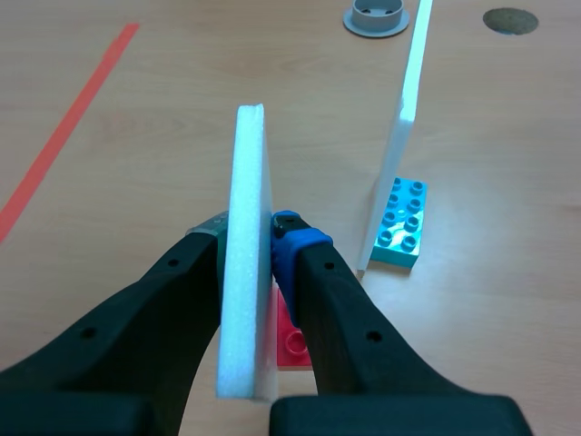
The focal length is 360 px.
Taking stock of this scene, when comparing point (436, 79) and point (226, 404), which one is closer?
point (226, 404)

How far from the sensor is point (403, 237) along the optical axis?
248 mm

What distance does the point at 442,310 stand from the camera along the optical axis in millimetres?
242

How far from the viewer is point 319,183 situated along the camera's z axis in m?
0.311

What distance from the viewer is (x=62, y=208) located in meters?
0.316

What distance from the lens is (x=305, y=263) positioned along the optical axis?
0.092 metres

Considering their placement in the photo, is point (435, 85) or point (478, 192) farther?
point (435, 85)

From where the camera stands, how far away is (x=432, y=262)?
10.29 inches

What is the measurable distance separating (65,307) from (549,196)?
0.389m

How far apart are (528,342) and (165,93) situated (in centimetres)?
40.4

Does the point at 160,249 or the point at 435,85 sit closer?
the point at 160,249

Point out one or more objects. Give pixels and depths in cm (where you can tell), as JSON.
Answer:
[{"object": "white foam card", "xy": [243, 301], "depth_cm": 8.1}, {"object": "red brick", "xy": [292, 339]}, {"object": "cyan brick", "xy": [399, 236], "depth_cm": 25.0}]

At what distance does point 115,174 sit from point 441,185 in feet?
0.970

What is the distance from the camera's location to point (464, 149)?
1.041 feet

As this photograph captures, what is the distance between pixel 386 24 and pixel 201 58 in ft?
0.732

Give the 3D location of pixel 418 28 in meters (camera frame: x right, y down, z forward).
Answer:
(0.053, -0.082, 0.154)

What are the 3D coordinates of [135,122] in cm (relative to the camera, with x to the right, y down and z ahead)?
(-16.9, -9.9, 37.2)

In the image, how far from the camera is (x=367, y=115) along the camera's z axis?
0.351m
